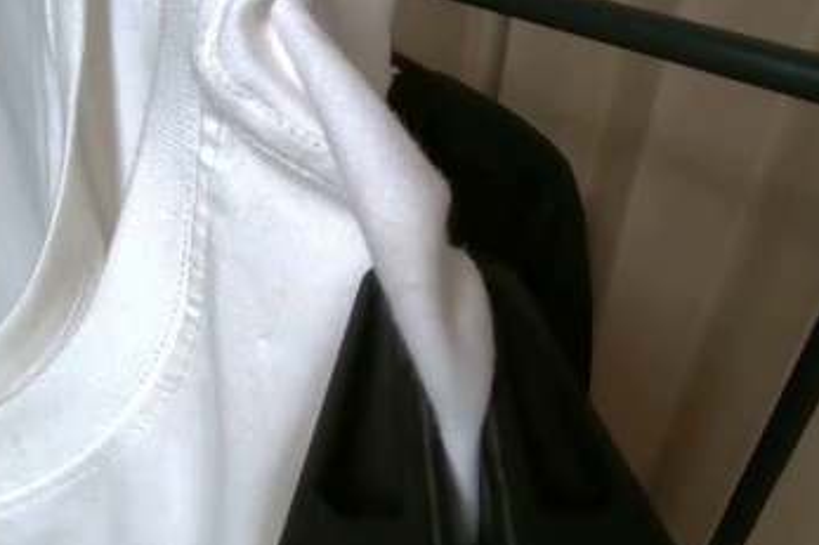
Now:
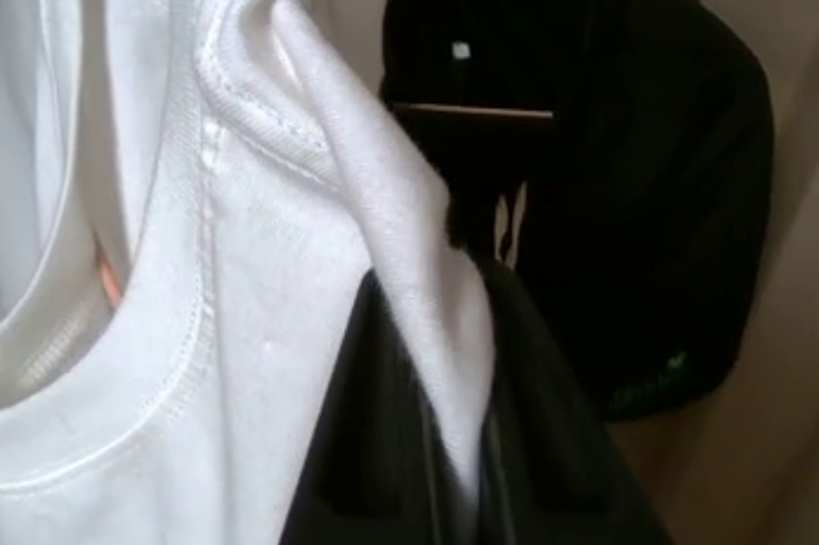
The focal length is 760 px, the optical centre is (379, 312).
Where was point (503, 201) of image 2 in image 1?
hidden
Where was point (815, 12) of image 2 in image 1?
[602, 95]
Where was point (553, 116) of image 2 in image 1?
hidden
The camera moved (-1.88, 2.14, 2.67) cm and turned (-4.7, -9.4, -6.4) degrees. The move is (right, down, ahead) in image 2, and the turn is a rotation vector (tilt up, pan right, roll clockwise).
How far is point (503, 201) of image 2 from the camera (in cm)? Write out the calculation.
In image 1: hidden, so can't triangulate
Depth by eye ≈ 71.2 cm
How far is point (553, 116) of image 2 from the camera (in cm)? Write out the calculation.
In image 1: hidden, so can't triangulate
Depth by eye ≈ 66.2 cm
